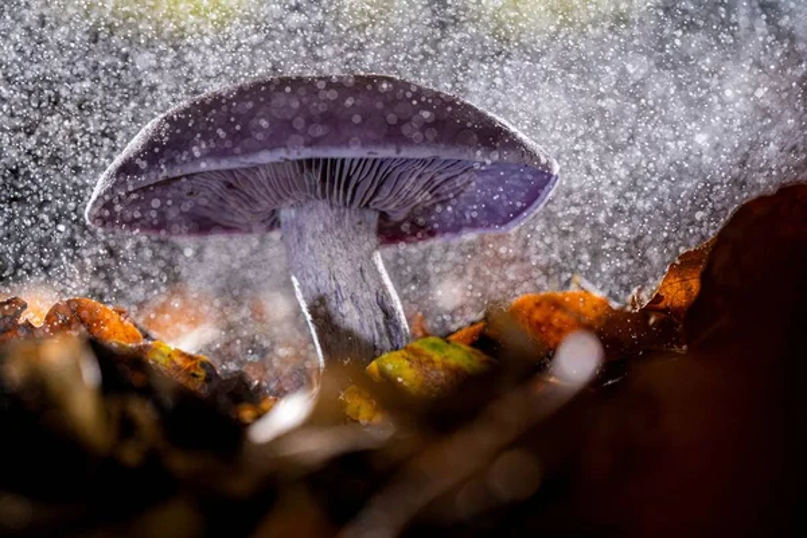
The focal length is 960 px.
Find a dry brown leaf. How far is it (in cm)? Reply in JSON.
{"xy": [678, 284], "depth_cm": 16.6}
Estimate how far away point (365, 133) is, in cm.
19.0
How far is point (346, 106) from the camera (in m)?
0.192
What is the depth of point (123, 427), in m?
0.117
